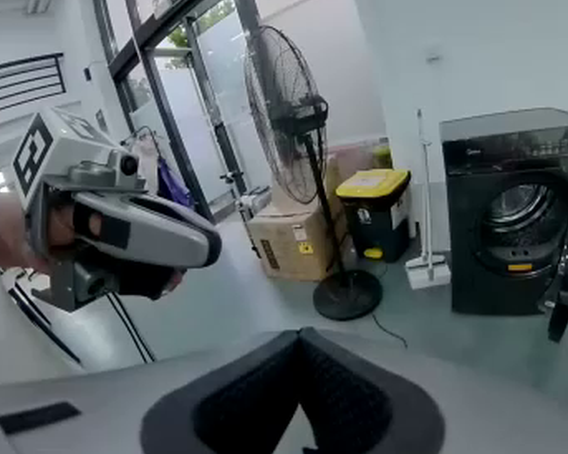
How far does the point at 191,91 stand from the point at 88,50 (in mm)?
1821

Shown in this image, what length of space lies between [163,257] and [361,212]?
1.51m

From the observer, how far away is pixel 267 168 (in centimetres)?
249.9

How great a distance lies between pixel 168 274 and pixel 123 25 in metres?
4.19

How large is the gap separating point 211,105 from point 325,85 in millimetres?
1257

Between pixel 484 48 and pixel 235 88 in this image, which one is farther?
pixel 235 88

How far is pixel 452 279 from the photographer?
99.2cm

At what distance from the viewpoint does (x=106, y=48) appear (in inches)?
107.44

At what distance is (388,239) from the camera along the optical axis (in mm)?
1521

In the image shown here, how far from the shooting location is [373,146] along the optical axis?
2076 mm

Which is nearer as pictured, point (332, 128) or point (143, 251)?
point (143, 251)

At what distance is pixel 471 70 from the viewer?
106.9 cm

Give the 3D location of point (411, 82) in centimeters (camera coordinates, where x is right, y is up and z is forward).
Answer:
(76.8, 87.4, 126.7)

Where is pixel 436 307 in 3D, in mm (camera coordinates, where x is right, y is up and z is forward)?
(786, -430, 1155)

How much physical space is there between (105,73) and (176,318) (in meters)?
3.54

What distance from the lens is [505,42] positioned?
88.9cm

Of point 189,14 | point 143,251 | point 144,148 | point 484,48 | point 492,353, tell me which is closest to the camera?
point 143,251

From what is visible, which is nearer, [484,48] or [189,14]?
[484,48]

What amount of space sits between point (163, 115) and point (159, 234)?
3216 mm

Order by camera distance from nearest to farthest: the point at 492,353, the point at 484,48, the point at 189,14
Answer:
the point at 492,353, the point at 484,48, the point at 189,14

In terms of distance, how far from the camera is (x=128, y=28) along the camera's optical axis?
249.7 cm

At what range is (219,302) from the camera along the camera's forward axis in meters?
1.83

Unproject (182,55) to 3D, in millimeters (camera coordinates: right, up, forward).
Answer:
(-1276, 2093, 2601)
